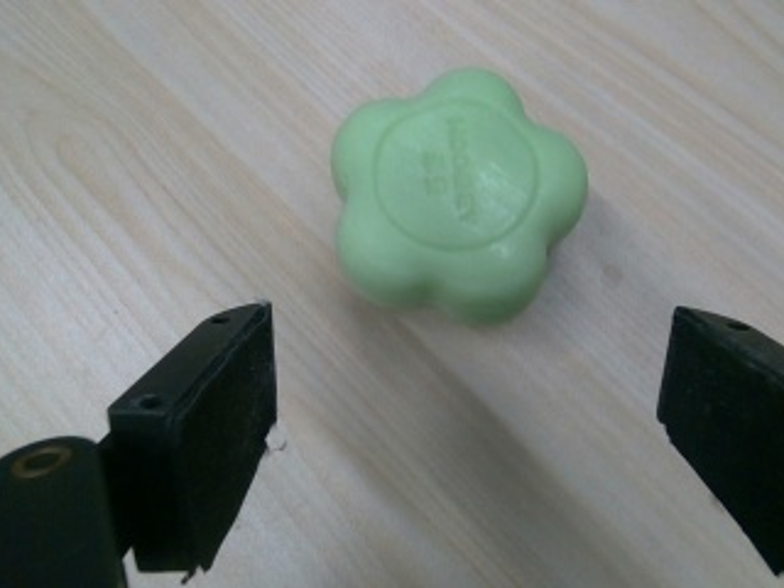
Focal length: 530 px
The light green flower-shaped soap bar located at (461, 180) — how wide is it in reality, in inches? 2.4
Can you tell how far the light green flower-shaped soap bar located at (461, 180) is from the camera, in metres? 0.125
